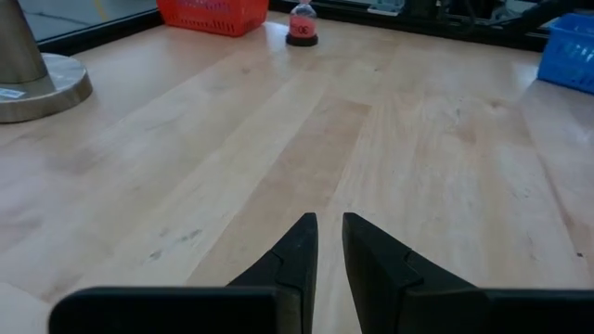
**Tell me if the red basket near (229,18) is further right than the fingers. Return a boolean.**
false

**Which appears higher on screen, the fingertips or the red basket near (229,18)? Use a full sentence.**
In the photo, the red basket near (229,18) appears higher than the fingertips.

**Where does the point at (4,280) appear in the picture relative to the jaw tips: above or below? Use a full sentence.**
The point at (4,280) appears below the jaw tips in the picture.

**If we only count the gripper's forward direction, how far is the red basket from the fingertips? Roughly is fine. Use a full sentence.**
The red basket lies ahead of the gripper tips, along the gripper axis, by 358 mm.

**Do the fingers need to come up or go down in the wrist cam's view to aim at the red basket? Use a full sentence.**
From the wrist cam's viewpoint, getting the tool on the red basket means going up.

